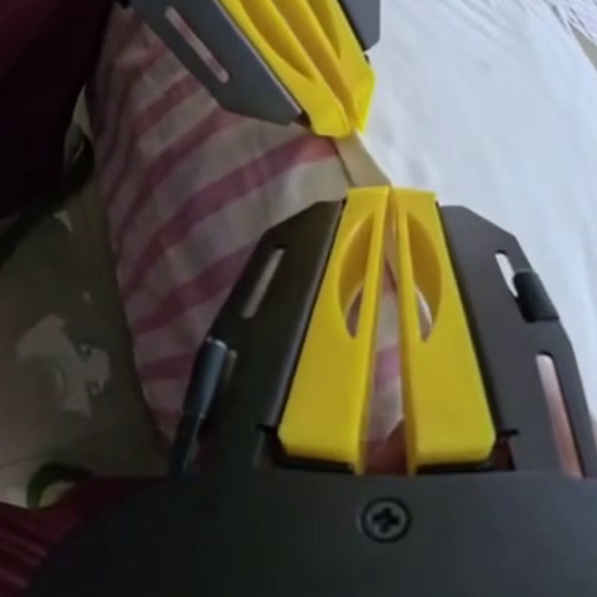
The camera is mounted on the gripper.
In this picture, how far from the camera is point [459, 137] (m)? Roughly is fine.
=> 0.28 m.
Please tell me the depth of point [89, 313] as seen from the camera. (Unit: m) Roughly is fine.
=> 0.77 m.
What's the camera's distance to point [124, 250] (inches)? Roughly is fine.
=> 15 in.
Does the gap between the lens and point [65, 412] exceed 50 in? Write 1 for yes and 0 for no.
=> 0
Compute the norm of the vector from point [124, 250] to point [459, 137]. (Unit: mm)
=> 305 mm.
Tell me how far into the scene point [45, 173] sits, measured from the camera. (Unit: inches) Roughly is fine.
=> 21 in.
